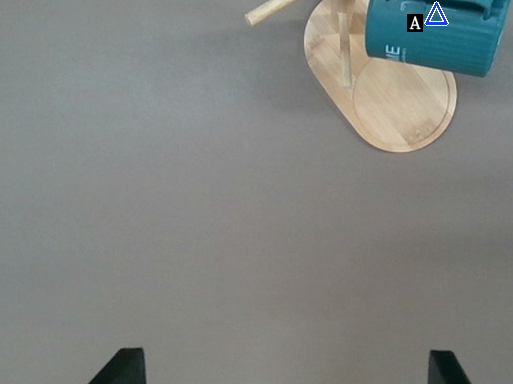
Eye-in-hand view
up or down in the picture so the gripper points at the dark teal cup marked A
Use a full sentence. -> Going by the hand-eye camera, the hand must shift toward the dark teal cup marked A up.
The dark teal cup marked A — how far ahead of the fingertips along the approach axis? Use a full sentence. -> Looking down the gripper's axis, the fingertips are behind the dark teal cup marked A by 18.8cm.
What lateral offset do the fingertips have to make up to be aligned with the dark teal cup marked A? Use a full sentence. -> Compared with the fingertips, the dark teal cup marked A sits off to the side by 9.5cm to the right.
